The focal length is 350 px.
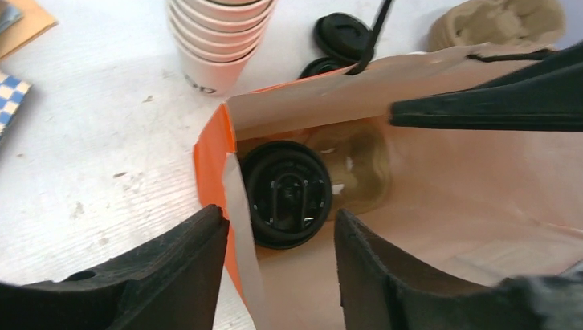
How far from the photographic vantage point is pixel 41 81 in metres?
0.373

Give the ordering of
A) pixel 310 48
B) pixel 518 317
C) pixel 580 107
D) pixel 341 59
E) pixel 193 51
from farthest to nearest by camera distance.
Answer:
1. pixel 310 48
2. pixel 341 59
3. pixel 193 51
4. pixel 580 107
5. pixel 518 317

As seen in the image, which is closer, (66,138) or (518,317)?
(518,317)

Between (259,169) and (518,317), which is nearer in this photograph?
(518,317)

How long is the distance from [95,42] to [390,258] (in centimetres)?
42.9

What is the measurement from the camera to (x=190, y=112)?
0.411m

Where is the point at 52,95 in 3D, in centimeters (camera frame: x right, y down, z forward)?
(-25.9, -7.5, 37.3)

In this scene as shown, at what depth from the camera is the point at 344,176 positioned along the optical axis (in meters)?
0.430

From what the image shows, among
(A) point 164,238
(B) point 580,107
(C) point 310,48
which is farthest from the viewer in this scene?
(C) point 310,48

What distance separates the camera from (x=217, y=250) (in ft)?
0.409

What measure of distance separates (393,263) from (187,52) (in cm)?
28.4

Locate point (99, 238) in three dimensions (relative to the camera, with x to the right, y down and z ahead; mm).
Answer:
(-202, 78, 360)

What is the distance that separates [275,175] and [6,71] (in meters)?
0.322

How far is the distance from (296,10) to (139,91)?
23.4 cm

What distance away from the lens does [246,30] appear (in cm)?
27.5

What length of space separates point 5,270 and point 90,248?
77 mm

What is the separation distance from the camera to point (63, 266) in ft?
1.136

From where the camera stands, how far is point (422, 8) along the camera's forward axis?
53.6cm

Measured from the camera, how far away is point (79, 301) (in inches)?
1.85

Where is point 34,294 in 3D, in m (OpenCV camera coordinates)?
(-0.032, 0.016, 0.042)

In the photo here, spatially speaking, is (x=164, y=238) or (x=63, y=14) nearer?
(x=164, y=238)

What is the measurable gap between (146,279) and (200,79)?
1.053 ft

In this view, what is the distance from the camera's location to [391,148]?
0.394m
